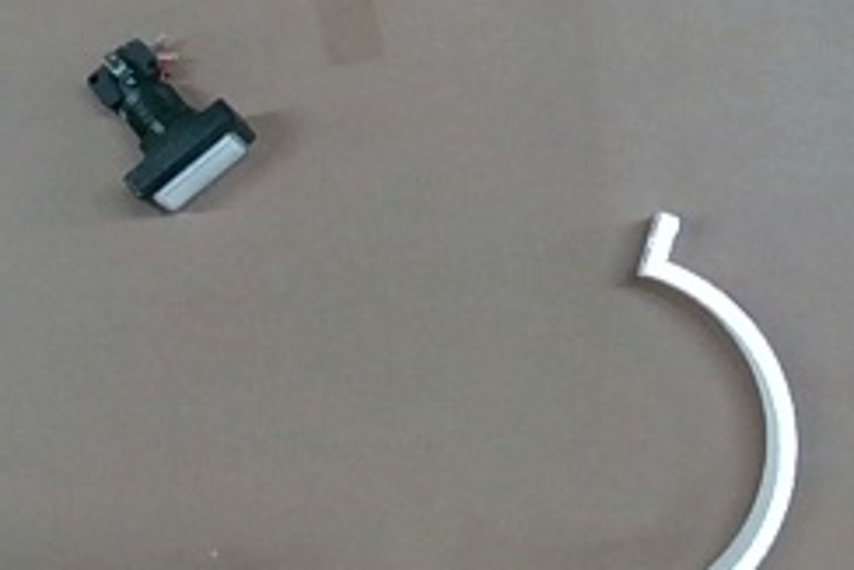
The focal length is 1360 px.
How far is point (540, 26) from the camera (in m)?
0.550
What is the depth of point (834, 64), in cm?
54.8
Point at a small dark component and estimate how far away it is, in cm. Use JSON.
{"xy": [187, 145], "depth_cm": 53.3}
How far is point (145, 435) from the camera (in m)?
0.567
